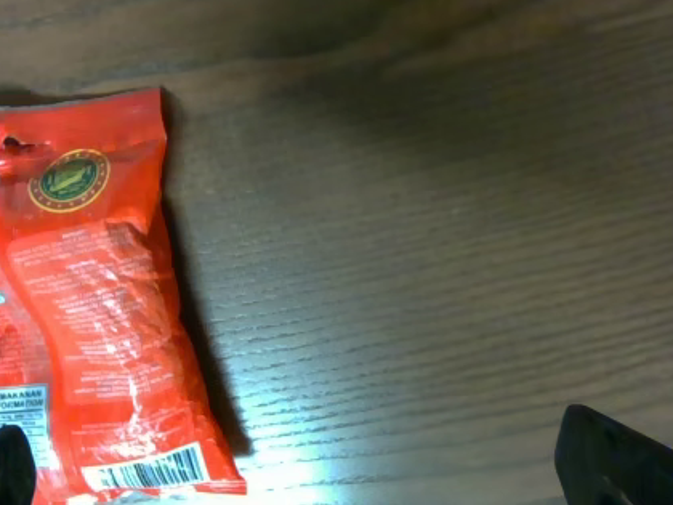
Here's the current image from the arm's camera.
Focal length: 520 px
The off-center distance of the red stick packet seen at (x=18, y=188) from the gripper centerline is 0.094 metres to the left.
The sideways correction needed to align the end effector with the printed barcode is 0.040 metres to the left.
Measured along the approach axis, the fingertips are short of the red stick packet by 0.106 metres.
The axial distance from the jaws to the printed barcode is 0.073 metres.
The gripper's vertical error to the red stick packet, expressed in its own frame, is 0.022 metres up.
